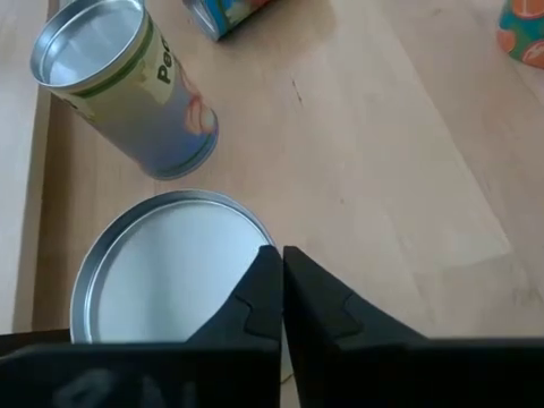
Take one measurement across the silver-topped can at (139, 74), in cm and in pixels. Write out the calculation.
Real size ≈ 6.1 cm
Edge pixels: (95, 128), (166, 43)
Size in the image = √((166 − 95)² + (128 − 43)²) = 111 px
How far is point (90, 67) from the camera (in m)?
0.177
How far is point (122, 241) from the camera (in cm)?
12.2
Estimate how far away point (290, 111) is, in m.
0.249
